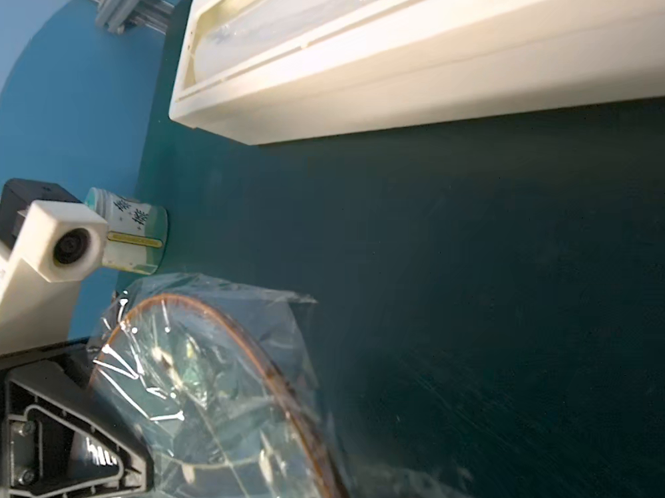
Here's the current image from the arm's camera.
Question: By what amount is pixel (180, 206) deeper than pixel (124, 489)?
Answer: Around 32.6 cm

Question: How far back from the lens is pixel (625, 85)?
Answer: Around 17.3 cm

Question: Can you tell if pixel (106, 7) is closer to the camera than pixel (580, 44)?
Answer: Nope

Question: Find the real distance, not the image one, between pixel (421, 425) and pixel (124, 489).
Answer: Around 13.4 cm

